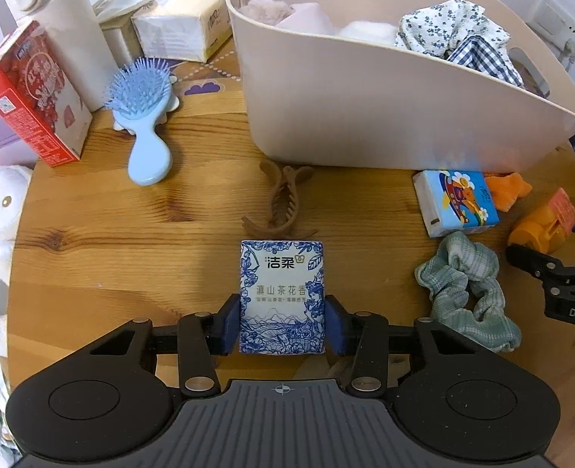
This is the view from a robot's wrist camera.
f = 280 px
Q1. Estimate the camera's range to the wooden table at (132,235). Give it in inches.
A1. 7.2

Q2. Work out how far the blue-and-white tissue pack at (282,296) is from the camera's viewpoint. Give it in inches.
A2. 5.5

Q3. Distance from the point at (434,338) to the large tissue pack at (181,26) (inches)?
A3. 11.5

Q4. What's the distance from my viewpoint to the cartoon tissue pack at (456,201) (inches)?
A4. 7.1

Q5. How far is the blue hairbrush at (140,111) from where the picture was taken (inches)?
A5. 7.5

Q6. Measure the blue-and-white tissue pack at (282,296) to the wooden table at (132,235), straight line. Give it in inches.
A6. 4.7

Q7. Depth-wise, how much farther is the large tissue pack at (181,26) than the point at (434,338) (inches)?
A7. 4.4

